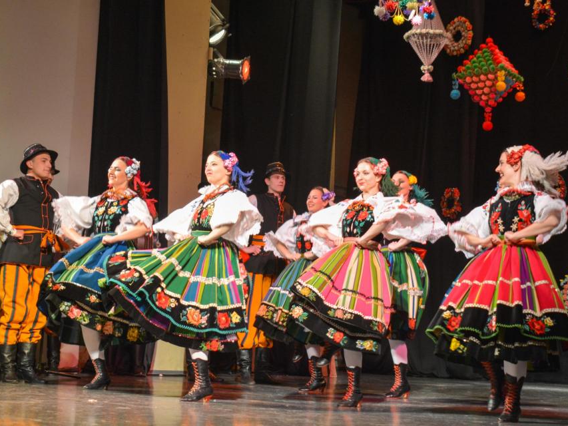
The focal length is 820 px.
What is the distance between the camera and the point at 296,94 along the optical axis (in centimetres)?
706

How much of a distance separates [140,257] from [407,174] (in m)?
2.21

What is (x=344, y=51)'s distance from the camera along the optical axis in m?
8.87

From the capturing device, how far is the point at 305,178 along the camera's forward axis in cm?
694

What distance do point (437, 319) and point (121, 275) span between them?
65.8 inches

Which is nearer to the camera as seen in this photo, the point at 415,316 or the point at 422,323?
the point at 415,316

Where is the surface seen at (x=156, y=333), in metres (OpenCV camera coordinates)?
(-0.67, 0.63, 4.28)

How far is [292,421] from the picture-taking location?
3.65 m

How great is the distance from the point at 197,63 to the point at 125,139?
911mm

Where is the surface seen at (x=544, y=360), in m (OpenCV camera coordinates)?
(1.30, 0.74, 4.08)

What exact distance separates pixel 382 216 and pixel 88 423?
1.99 meters

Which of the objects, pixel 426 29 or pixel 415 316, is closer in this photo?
pixel 415 316

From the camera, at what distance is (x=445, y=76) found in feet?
25.4

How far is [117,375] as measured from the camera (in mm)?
6031

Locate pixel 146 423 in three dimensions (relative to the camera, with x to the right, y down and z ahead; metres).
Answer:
(-0.57, 0.88, 3.40)

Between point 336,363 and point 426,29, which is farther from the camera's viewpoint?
point 336,363

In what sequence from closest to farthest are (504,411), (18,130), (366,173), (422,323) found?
1. (504,411)
2. (366,173)
3. (18,130)
4. (422,323)

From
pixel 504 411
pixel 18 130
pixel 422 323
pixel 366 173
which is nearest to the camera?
pixel 504 411

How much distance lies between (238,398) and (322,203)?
1864 mm

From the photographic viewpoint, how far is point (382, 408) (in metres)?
4.43

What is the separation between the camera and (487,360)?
403cm

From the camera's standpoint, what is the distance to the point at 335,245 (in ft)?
16.2

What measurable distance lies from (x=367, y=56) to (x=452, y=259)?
2.35 meters
